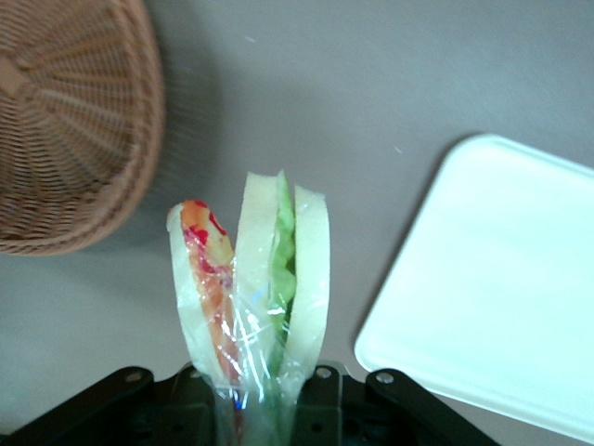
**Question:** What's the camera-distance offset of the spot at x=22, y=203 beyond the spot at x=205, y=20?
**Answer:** 5.7 centimetres

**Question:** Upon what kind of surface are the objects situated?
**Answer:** The objects are situated on a plain, light grey surface.

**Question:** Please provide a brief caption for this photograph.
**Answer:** Wrapped sandwich held by a gripper

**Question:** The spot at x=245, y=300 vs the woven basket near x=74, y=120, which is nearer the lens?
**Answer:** the spot at x=245, y=300

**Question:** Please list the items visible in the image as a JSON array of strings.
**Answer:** ["wicker basket", "wrapped sandwich", "white rectangular tray or board", "black gripper"]

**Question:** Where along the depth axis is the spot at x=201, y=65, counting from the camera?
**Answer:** 29.3 centimetres

